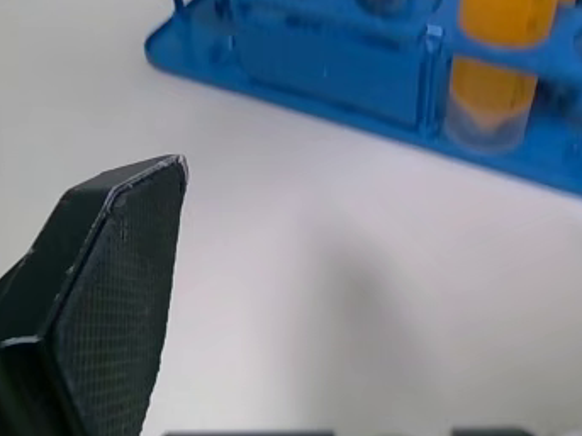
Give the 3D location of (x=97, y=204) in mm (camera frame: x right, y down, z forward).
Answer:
(-22, -2, 78)

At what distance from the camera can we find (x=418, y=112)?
8.58 inches

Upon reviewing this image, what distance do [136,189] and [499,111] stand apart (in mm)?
149

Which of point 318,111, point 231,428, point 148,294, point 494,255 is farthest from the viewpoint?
point 318,111

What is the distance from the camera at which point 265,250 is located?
0.201 m

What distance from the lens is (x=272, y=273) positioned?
19.4cm

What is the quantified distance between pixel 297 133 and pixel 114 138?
0.211 feet

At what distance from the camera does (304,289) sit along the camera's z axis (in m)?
0.190

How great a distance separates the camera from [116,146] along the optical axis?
236 millimetres

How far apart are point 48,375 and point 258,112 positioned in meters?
0.188

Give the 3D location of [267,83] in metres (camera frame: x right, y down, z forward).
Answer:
(-0.008, -0.050, 0.248)

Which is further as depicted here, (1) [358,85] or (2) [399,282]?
(1) [358,85]

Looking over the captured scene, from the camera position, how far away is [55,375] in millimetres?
65

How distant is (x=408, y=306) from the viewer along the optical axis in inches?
7.25

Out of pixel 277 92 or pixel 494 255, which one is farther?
pixel 277 92

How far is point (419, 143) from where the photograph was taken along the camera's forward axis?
22.4 centimetres

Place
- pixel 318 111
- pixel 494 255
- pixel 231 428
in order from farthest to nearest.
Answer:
pixel 318 111
pixel 494 255
pixel 231 428

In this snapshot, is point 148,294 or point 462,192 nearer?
point 148,294

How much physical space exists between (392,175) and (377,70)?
0.113 feet

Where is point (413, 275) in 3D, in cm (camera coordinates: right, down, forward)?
(3.5, 1.6, 19.1)

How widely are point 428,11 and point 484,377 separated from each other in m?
0.115

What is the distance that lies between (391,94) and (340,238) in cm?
5.3

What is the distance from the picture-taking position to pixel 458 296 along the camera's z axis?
7.29 inches
